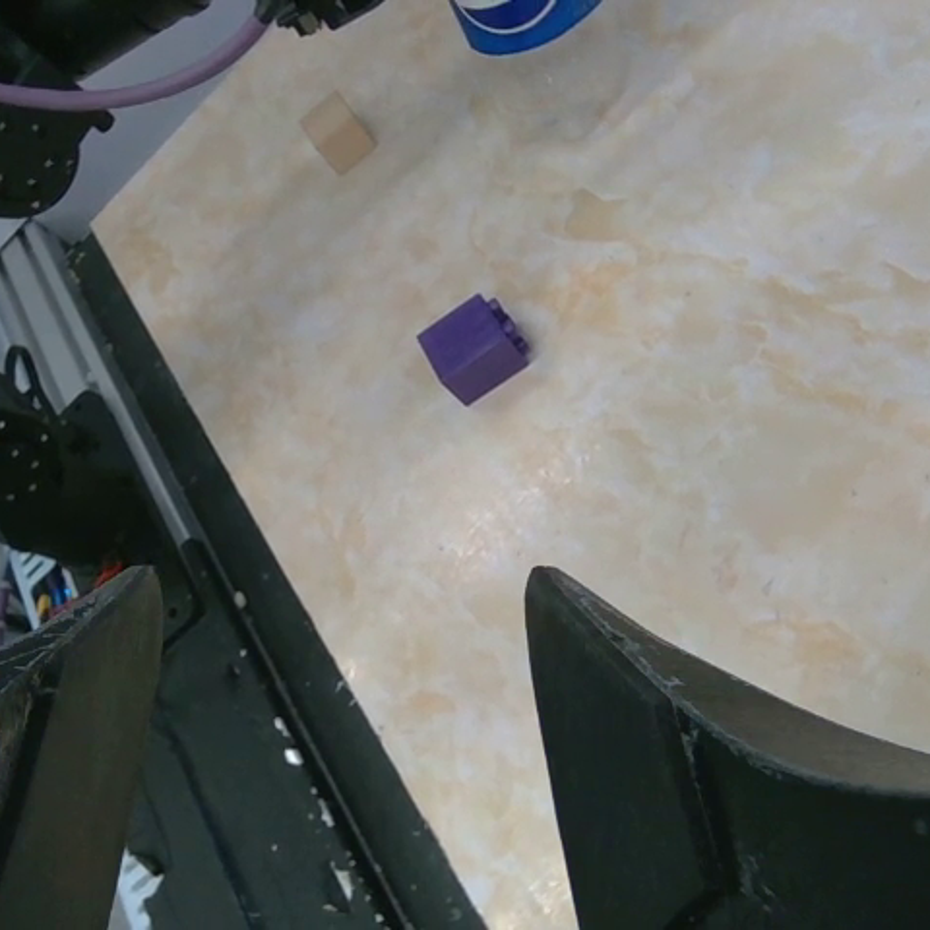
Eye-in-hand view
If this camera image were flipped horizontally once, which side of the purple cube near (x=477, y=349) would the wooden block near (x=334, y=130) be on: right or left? Right
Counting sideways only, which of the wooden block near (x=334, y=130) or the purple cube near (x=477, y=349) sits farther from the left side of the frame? The purple cube
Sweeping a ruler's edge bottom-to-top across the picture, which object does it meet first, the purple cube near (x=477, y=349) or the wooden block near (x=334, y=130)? The purple cube
